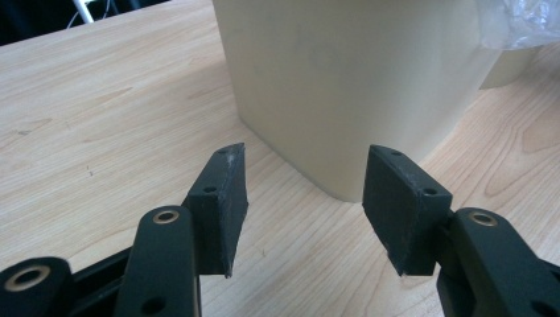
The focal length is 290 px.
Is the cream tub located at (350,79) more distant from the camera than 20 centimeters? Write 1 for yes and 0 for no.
0
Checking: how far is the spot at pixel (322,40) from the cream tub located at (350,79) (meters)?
around 0.020 meters
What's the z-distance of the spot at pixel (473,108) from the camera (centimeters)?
around 24.1 centimeters
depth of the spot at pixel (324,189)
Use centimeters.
around 18.8 centimeters
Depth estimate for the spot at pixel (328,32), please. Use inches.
around 4.5 inches
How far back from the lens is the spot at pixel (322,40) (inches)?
around 4.7 inches
